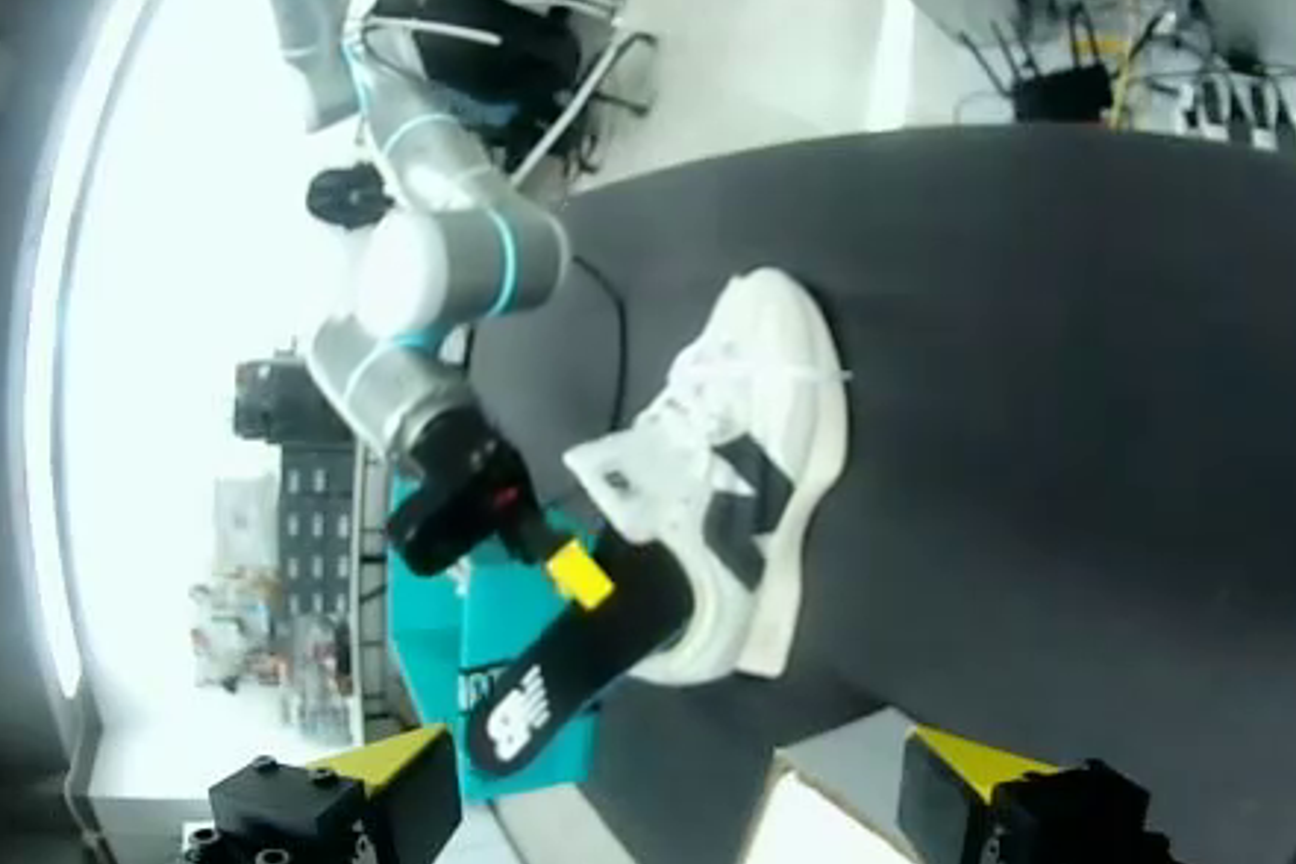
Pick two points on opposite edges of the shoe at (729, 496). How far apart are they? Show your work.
True span: about 23.0 cm
Edge pixels: (683, 349), (784, 666)
Span in pixels = sqrt((784 - 683)^2 + (666 - 349)^2) = 333 px
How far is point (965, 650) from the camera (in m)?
0.32
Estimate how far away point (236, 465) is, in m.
2.60
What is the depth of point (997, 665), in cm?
30.2
